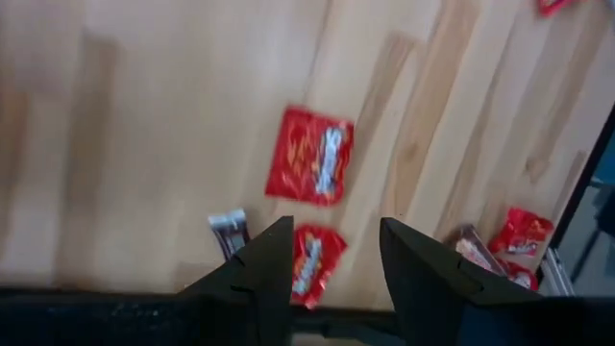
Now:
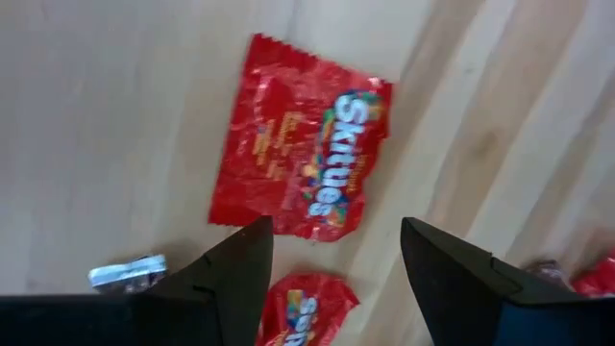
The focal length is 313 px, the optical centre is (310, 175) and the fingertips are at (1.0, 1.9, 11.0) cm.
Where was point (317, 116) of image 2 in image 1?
[317, 140]
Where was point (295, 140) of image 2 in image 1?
[307, 152]
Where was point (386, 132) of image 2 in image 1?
[352, 146]
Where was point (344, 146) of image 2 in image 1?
[331, 154]
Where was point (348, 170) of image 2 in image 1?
[334, 166]
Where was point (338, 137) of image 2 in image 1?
[328, 150]
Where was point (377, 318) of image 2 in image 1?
[359, 261]
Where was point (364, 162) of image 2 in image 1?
[342, 161]
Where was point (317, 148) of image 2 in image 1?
[318, 155]
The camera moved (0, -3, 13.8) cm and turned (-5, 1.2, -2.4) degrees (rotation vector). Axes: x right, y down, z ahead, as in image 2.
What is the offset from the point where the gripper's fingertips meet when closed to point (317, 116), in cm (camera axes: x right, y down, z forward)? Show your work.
In image 1: (317, 140)
Lens distortion: small
Without the rotation = (317, 140) rotated by (5, -1.2, 2.4) degrees = (313, 112)
Shift in x = 313 − 317 = -4 px, too small to triangulate
Depth by eye ≈ 13.2 cm
Right of the camera = (x − centre x) × depth / focal length = (317 − 310) × 13.2 / 313 = 0.3 cm
Down from the camera = (y − centre y) × depth / focal length = (116 − 175) × 13.2 / 313 = -2.5 cm
Offset = (right, down, depth) − fingertips = (0.3, -2.5, 13.2) − (1.0, 1.9, 11.0) = (-0.7, -4.4, 2.2) cm
Between the fingers? no
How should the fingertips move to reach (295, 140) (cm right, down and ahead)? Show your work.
In image 1: (307, 152)
Lens distortion: small, but the point shifts too little to triangulate reliably
Depth by eye ≈ 13.3 cm
Right of the camera = (x − centre x) × depth / focal length = (295 − 310) × 13.3 / 313 = -0.6 cm
Down from the camera = (y − centre y) × depth / focal length = (140 − 175) × 13.3 / 313 = -1.5 cm
Offset = (right, down, depth) − fingertips = (-0.6, -1.5, 13.3) − (1.0, 1.9, 11.0) = (-1.6, -3.4, 2.3) cm
Between the fingers? no
